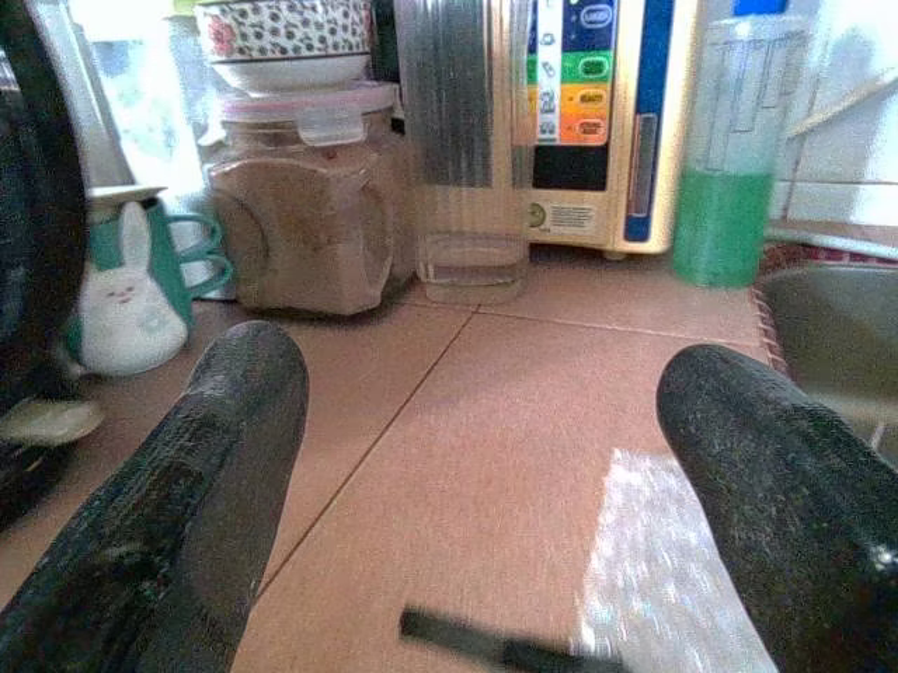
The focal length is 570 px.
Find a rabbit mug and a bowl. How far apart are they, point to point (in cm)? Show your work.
Rabbit mug: pixel (132, 325), depth ≈ 32.5 cm
Bowl: pixel (267, 45), depth ≈ 31.5 cm
Offset in the image plane ≈ 17.8 cm
Depth offset = 32.5 − 31.5 = 1.0 cm
Straight-line distance = √(offset in the image plane² + depth offset²) = √(17.8² + 1.0²) = 17.8 cm
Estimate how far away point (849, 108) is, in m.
0.49
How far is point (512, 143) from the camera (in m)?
0.39
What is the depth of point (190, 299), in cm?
36.2
